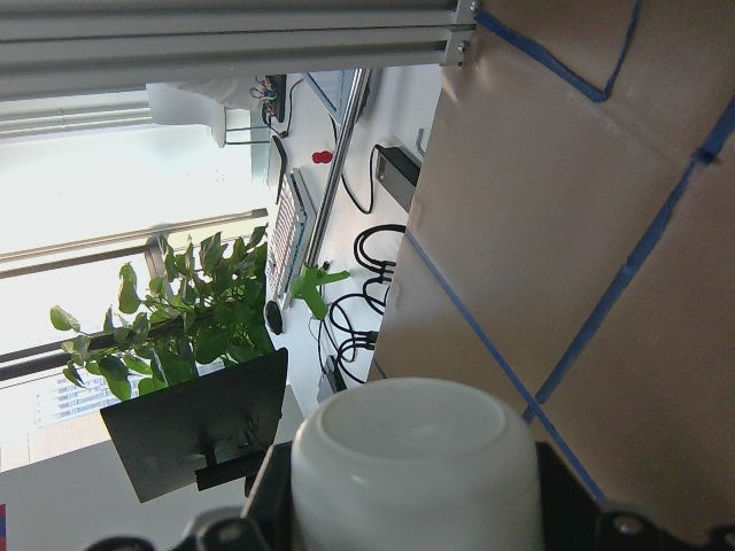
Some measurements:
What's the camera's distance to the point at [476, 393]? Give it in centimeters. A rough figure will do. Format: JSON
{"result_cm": 14}
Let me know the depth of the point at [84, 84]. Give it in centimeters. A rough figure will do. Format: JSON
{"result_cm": 32}
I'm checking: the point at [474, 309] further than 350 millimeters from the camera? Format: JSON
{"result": true}
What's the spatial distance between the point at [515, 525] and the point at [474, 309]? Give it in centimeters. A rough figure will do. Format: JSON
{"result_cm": 41}
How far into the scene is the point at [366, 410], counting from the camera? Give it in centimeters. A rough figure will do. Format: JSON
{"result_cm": 13}
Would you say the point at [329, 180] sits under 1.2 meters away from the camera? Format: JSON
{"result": true}
